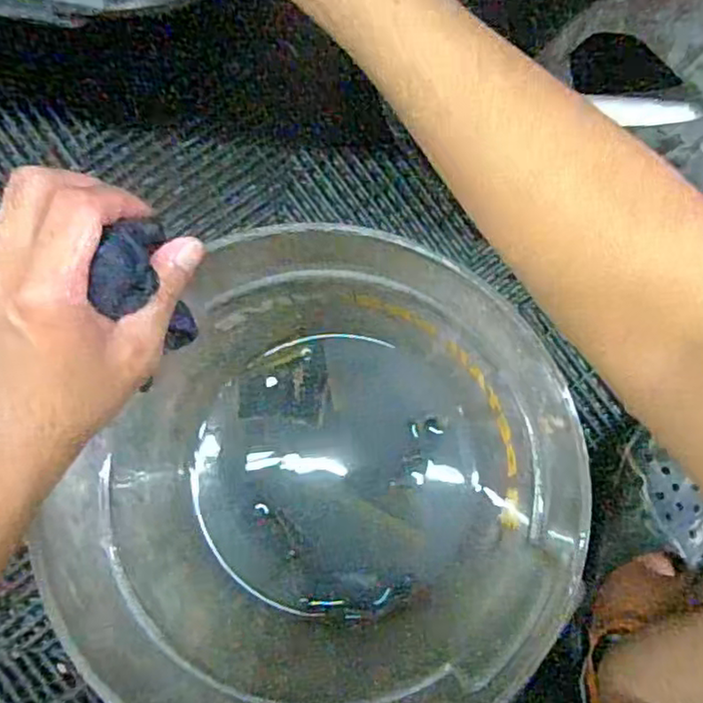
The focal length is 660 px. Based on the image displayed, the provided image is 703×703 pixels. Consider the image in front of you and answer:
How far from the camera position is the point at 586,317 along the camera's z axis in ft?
0.88

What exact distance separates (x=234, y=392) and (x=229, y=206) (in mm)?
205

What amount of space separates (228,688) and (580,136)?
0.39 m

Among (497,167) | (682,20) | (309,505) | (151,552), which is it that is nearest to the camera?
(497,167)

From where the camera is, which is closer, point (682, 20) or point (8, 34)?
point (682, 20)

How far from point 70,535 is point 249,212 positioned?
39.3 cm

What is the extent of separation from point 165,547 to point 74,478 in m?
0.11

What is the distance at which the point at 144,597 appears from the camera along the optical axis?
440mm

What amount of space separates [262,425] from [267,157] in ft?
0.91

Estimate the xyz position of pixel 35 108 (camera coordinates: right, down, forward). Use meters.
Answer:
(-0.303, -0.234, 0.699)

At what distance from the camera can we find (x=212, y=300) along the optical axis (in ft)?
1.54

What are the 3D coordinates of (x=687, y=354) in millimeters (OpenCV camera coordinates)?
(125, 1, 232)

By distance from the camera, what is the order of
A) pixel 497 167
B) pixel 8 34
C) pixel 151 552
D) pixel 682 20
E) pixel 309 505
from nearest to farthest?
pixel 497 167 < pixel 682 20 < pixel 151 552 < pixel 309 505 < pixel 8 34

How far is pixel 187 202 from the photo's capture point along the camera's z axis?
701mm

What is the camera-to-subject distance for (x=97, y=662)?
1.195 ft

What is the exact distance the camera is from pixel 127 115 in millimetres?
698

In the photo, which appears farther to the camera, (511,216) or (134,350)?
(134,350)

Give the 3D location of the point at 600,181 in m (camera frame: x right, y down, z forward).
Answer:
(0.096, -0.066, 0.249)

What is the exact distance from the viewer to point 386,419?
2.042 feet

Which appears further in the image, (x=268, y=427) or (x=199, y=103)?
(x=199, y=103)

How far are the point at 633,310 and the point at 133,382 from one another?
244 mm

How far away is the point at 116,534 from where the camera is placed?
44.7cm

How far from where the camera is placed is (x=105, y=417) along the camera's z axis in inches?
13.67
